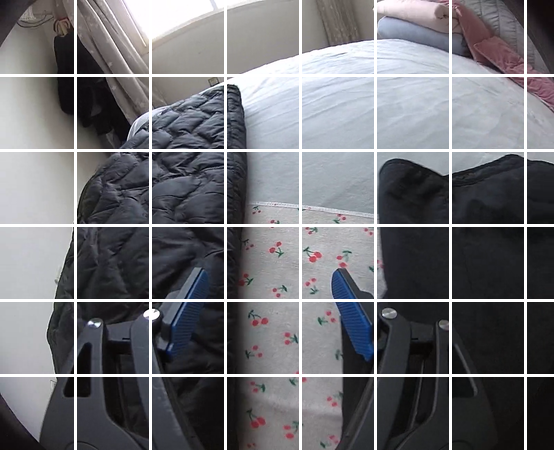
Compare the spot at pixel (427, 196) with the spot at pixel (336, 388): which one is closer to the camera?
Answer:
The spot at pixel (336, 388)
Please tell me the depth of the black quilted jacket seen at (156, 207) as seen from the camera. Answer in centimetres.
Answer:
About 18.7 cm
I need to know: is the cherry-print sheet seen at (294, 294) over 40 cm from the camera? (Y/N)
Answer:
N
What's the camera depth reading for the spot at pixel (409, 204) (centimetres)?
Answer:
About 14.6 cm
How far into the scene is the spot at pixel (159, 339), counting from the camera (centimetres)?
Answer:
About 6.1 cm
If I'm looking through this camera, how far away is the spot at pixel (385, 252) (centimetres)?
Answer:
About 14.5 cm
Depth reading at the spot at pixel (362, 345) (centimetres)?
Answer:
About 6.5 cm
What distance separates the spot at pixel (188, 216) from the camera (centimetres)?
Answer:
About 17.8 cm
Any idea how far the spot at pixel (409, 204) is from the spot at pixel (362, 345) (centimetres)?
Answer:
About 12.7 cm
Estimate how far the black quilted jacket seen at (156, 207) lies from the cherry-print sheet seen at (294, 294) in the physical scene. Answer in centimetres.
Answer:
About 15.1 cm
